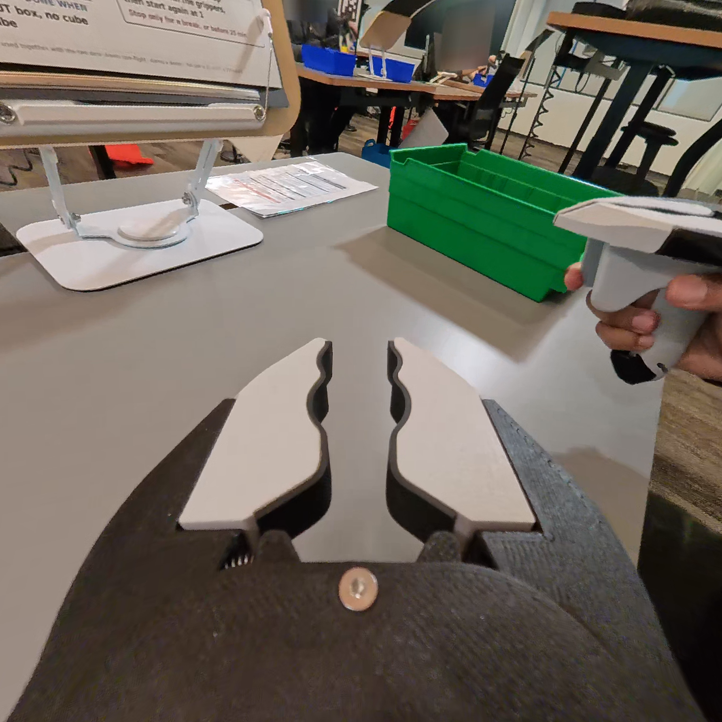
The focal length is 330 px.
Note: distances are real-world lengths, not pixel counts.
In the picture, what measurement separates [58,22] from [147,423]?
0.275 meters

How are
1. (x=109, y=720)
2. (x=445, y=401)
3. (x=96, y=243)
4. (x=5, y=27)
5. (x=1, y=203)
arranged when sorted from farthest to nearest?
1. (x=1, y=203)
2. (x=96, y=243)
3. (x=5, y=27)
4. (x=445, y=401)
5. (x=109, y=720)

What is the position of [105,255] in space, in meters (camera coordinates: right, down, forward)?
(-0.275, -0.114, 0.356)

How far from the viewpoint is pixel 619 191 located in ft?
5.280

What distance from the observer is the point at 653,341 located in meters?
0.233

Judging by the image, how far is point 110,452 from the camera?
207 millimetres

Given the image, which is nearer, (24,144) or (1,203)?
(24,144)

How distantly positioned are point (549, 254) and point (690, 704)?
0.416 meters

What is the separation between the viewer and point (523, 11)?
494.6 cm

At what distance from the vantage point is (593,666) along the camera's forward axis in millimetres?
42

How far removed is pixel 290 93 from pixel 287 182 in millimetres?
258

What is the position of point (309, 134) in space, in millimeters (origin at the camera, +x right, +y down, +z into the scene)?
(-404, -1780, 2602)

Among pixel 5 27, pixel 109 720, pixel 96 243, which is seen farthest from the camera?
pixel 96 243

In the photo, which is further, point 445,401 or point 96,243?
point 96,243

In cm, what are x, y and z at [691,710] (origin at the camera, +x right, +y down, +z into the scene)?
(4.3, 4.5, 4.1)

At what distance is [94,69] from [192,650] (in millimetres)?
358

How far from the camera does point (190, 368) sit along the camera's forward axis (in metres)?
0.264

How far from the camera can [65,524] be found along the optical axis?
17.5 cm

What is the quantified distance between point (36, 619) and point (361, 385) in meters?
0.219

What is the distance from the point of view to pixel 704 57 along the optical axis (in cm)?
111.3

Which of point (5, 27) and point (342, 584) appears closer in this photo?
point (342, 584)

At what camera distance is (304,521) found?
72 mm

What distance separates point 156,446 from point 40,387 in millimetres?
102
